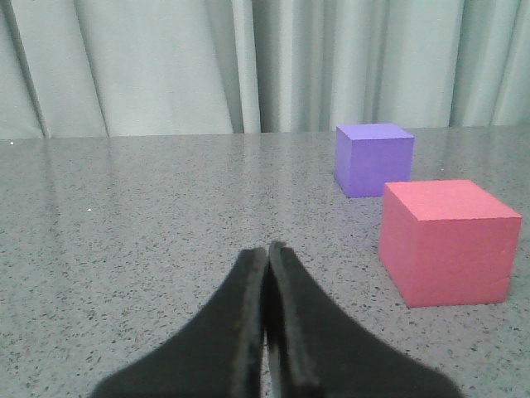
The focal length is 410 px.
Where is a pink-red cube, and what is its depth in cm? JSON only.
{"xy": [448, 242], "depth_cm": 23.2}
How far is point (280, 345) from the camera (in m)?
0.09
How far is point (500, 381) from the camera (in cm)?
19.6
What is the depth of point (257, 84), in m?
0.64
